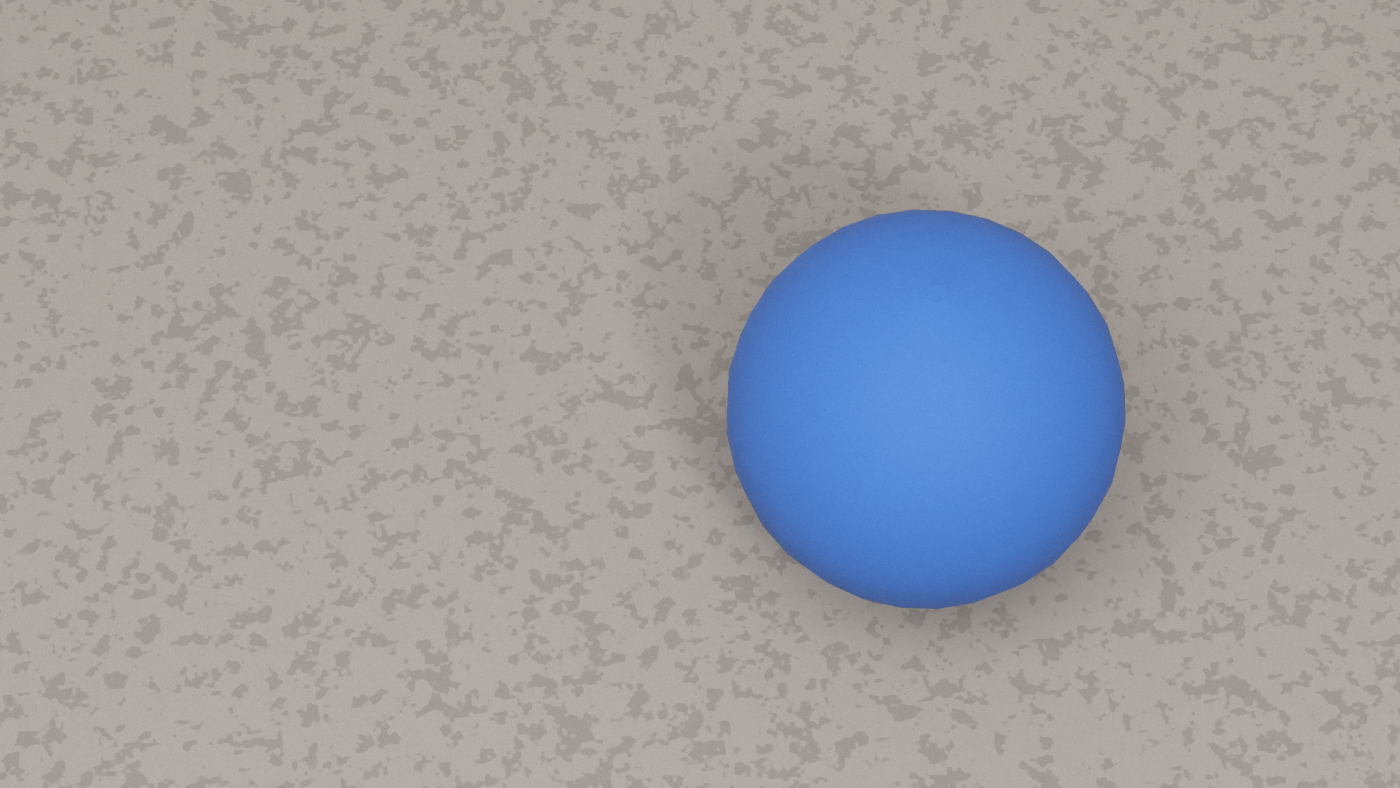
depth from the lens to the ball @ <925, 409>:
20.3 inches.
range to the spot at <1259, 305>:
23.2 inches.
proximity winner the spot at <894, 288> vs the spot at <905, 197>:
The spot at <894, 288>.
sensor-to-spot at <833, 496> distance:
20.5 inches.
